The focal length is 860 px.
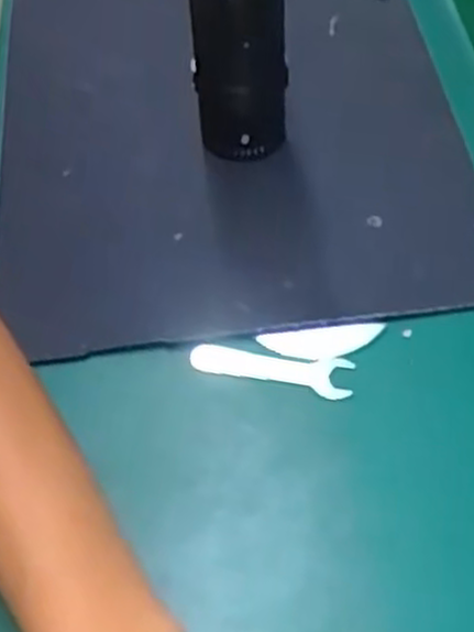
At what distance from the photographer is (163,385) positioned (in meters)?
0.46

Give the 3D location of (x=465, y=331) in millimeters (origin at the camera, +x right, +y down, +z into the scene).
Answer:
(126, 9, 469)

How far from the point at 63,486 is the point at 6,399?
46mm

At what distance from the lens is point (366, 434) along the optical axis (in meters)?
0.44

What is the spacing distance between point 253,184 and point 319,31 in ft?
0.53

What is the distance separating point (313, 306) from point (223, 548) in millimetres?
142

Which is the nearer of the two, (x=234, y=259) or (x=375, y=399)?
(x=375, y=399)

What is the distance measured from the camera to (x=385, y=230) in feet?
1.67

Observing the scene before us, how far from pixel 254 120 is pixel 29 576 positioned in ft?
0.97

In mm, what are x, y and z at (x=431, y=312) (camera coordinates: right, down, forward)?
(108, -2, 474)

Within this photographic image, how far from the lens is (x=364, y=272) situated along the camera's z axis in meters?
0.49

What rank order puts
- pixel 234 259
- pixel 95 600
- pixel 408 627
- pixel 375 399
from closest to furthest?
1. pixel 95 600
2. pixel 408 627
3. pixel 375 399
4. pixel 234 259

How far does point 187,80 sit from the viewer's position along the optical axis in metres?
0.52

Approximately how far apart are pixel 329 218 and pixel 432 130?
91mm

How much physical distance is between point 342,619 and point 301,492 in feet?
0.20

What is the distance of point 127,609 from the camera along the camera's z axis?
34.3 centimetres

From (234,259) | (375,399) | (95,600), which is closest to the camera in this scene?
(95,600)

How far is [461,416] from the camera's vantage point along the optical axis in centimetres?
44.7

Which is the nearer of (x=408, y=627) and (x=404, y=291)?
(x=408, y=627)

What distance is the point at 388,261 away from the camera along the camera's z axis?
492 millimetres

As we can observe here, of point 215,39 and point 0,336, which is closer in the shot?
point 0,336

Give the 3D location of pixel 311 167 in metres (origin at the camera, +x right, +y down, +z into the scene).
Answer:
(0.049, -0.097, 0.559)

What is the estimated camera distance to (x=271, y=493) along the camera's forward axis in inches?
16.80
